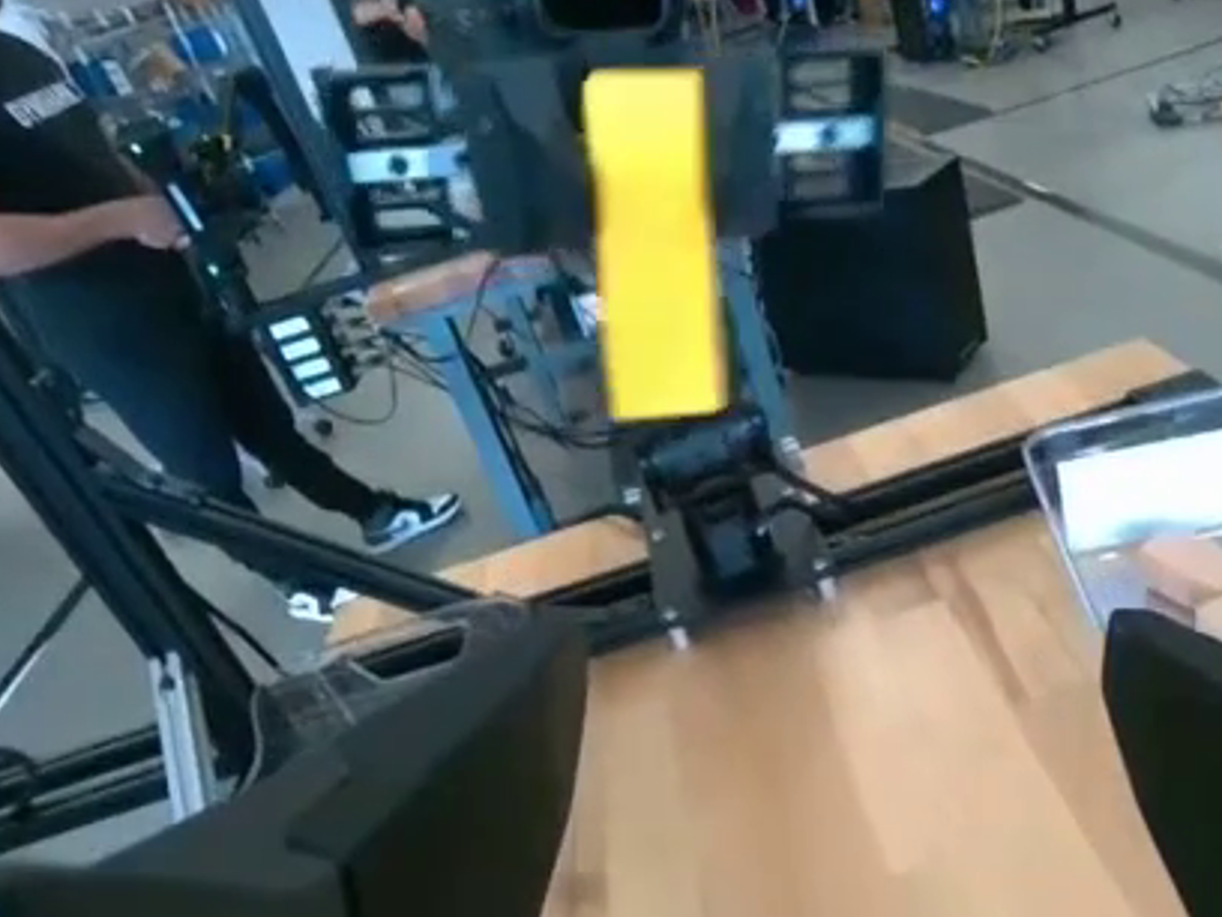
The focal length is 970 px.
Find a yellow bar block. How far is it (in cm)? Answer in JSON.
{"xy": [666, 364], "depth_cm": 26.1}
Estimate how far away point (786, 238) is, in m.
2.733
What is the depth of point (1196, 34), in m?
5.030
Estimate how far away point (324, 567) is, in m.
0.609
